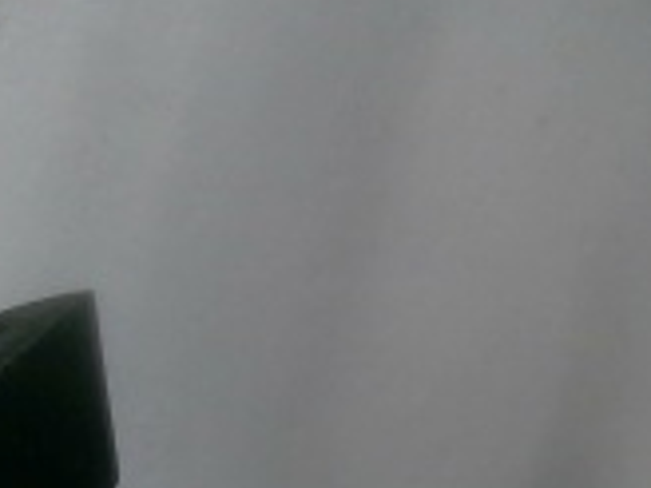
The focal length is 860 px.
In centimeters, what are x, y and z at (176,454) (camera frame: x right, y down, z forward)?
(-3.0, 4.3, 17.6)

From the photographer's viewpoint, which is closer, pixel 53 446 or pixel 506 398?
pixel 53 446

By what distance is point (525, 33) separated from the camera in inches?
6.79

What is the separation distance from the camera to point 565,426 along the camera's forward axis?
0.165m

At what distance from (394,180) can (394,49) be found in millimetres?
26

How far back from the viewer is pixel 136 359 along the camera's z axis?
0.585 ft

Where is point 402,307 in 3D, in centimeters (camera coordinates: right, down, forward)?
(1.6, 1.3, 17.1)

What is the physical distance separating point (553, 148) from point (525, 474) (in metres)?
0.065

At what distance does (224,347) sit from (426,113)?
0.062 m

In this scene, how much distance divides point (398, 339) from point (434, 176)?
33 mm

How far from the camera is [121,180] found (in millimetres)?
182

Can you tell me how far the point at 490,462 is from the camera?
166 millimetres

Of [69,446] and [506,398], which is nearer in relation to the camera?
[69,446]

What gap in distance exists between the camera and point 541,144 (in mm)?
170

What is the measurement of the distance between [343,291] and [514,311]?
34mm

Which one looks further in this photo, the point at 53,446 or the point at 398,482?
the point at 398,482

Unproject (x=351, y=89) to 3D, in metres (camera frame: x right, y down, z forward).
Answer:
(0.006, -0.031, 0.177)

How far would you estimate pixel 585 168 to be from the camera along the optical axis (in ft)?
0.553

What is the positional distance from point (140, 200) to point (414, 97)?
2.34 inches

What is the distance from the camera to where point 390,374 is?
0.171m

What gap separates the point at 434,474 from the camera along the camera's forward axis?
6.61 inches
